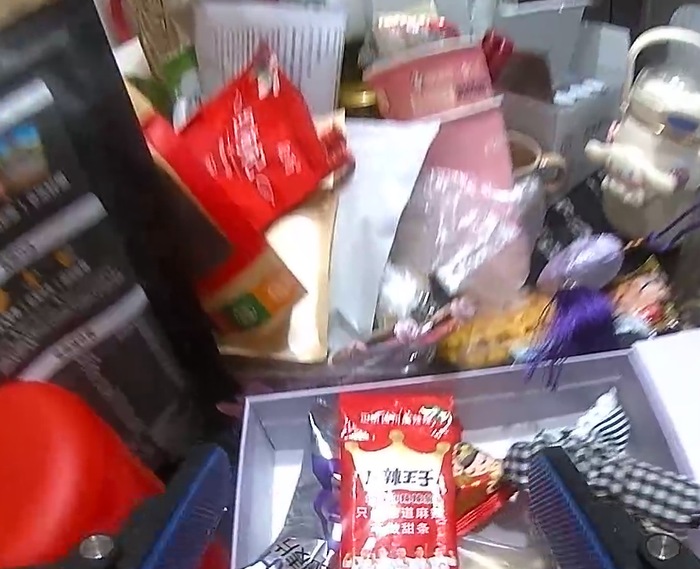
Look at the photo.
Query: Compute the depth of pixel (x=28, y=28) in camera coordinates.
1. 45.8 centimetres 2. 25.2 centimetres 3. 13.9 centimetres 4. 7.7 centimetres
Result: 3
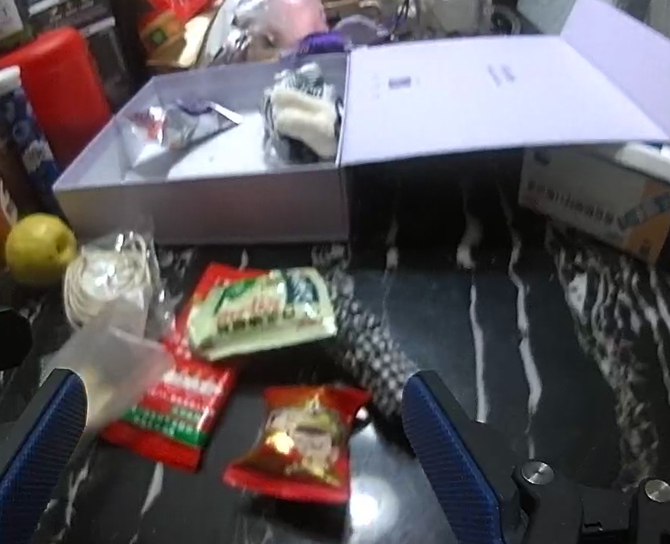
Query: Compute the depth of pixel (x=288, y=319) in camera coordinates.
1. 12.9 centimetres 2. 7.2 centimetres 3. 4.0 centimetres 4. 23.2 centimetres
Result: 4
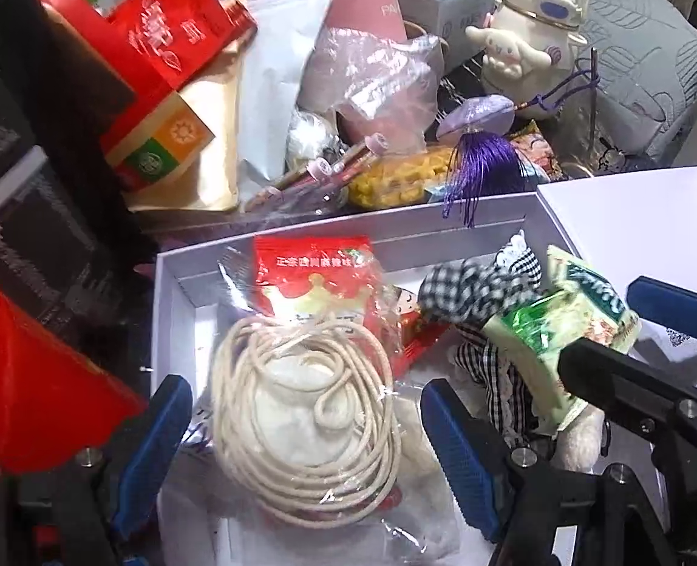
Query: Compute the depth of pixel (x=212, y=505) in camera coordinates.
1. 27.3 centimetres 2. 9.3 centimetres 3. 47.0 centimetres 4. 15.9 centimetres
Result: 4
